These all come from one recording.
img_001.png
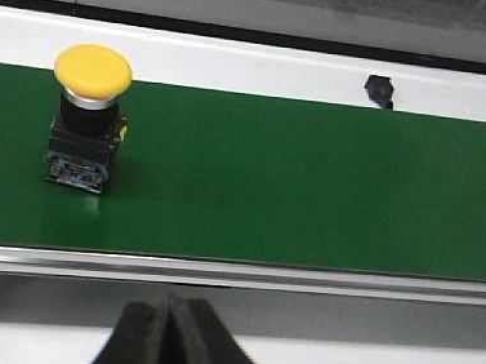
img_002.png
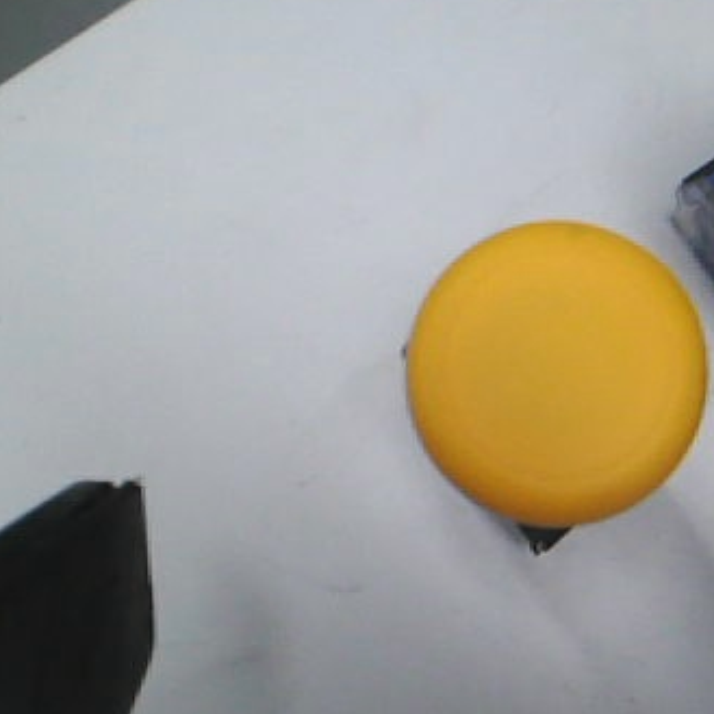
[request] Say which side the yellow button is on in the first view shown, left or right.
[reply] Left
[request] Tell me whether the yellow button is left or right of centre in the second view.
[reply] Right
